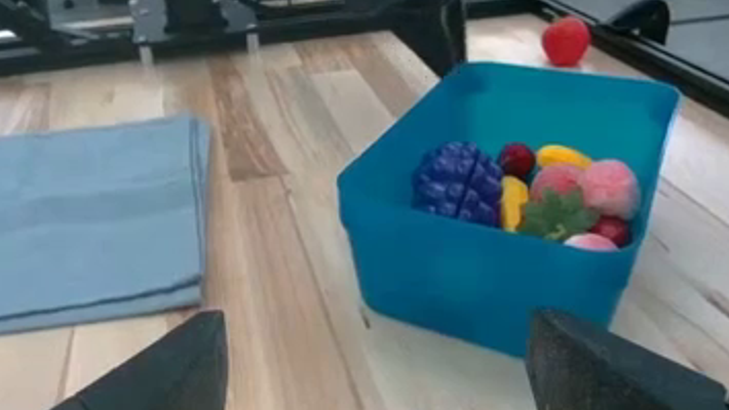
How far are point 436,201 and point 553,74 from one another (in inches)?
4.79

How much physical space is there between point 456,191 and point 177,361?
0.278 metres

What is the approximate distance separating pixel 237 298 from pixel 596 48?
461 mm

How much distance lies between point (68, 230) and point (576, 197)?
0.285 meters

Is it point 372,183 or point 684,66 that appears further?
point 684,66

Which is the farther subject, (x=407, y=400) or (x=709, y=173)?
(x=709, y=173)

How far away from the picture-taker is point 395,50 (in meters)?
0.658

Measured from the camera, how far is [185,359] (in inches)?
3.23

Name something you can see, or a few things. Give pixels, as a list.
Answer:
- tupperware [508, 216]

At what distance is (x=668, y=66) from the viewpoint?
0.562 metres

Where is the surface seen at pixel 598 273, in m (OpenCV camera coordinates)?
(0.086, 0.026, 0.254)

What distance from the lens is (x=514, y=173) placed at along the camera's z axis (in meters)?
0.420

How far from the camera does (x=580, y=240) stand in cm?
31.9

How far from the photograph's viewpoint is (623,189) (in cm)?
34.2

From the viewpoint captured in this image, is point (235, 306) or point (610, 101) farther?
point (610, 101)

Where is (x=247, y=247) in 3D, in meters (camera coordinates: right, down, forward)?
(-0.067, 0.024, 0.371)

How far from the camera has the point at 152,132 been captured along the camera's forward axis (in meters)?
0.497

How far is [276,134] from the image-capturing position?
0.500 metres
